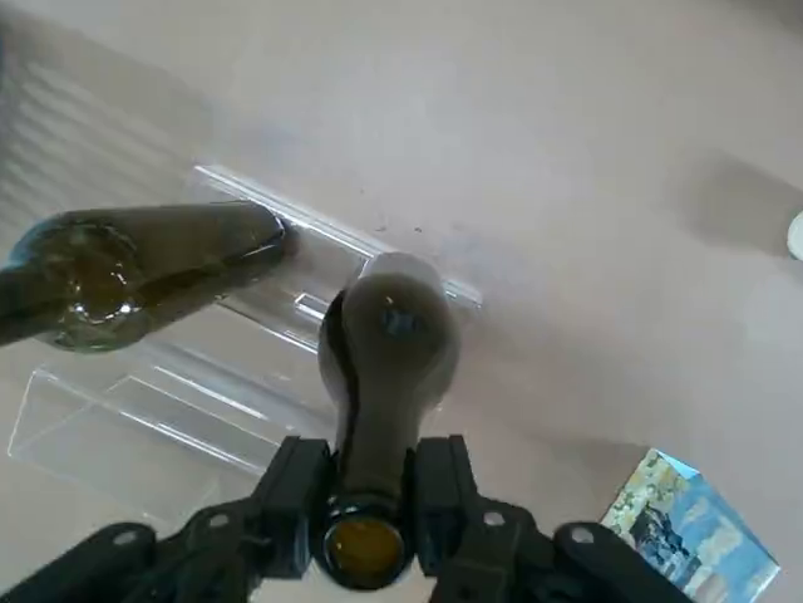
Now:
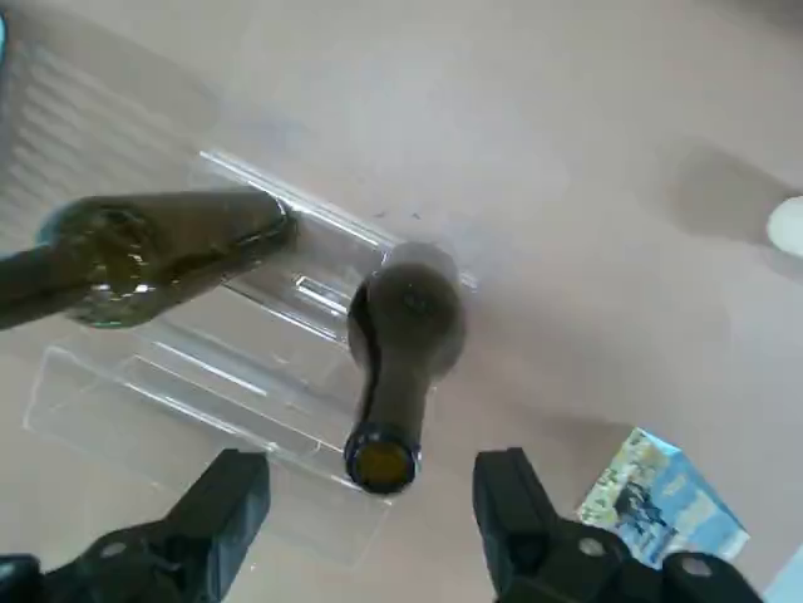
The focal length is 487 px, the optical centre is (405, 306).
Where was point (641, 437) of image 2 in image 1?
[658, 459]
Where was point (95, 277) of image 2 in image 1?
[72, 298]
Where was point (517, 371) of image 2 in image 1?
[526, 390]
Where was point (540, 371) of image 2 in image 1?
[549, 389]
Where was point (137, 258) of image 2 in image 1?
[119, 277]
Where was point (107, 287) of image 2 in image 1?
[83, 309]
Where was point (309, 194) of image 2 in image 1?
[308, 207]
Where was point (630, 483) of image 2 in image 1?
[647, 507]
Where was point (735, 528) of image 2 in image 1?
[765, 558]
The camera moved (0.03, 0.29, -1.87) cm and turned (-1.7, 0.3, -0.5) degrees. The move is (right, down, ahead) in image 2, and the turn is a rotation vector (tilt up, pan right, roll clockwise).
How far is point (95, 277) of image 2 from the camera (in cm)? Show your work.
Match in image 1: (72, 298)
Lens distortion: small
With the camera's turn undone = (72, 298) rotated by (1.7, -0.3, 0.5) degrees = (68, 281)
Disparity in x = 68 - 95 = -27 px
Pixels from centre = 68 - 405 = -337 px
Depth = (focal length · move right - pixels from centre · move ahead) / disparity = (487 · 0.03 - (-337) · (-1.87)) / (-27) = (14.61 - 630.19) / (-27) = -615.58 / (-27) = 22.8 cm
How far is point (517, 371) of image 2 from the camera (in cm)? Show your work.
Match in image 1: (526, 390)
Lens distortion: small
With the camera's turn undone = (526, 390) rotated by (1.7, -0.3, 0.5) degrees = (522, 376)
Disparity in x = 522 - 517 = 5 px, too small to triangulate
Estimated depth ≈ 50.6 cm
